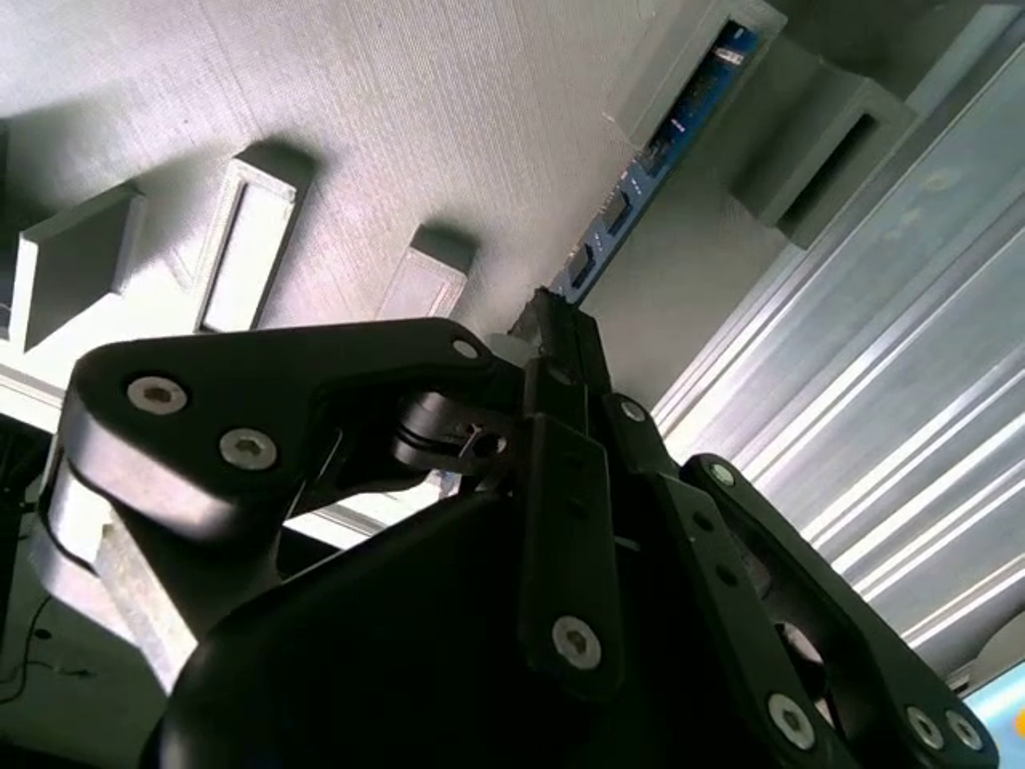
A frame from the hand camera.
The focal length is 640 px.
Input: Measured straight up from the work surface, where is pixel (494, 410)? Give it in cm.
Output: It's 7.4 centimetres up.
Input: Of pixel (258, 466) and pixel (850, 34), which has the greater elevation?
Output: Pixel (258, 466) is higher.
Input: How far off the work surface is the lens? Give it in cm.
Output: It's 16.5 centimetres up.
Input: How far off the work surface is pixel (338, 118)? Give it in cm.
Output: It's 0.0 centimetres up.
